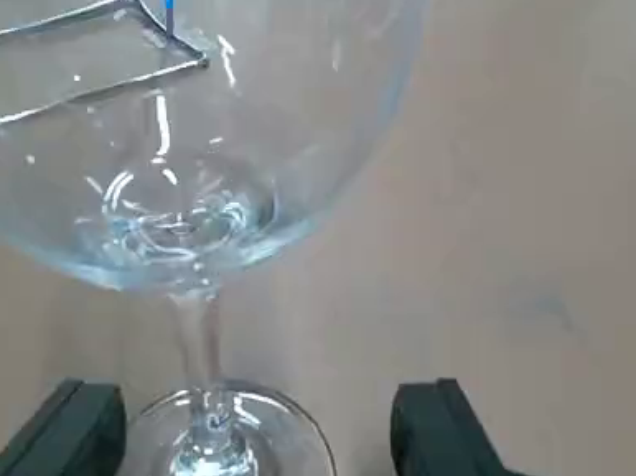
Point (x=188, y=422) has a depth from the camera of 19.8 cm.
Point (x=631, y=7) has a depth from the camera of 46.7 cm.
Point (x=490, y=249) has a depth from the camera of 26.2 cm.
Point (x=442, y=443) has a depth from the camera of 11.6 cm.
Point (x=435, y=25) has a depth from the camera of 43.2 cm.
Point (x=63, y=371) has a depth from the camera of 21.1 cm.
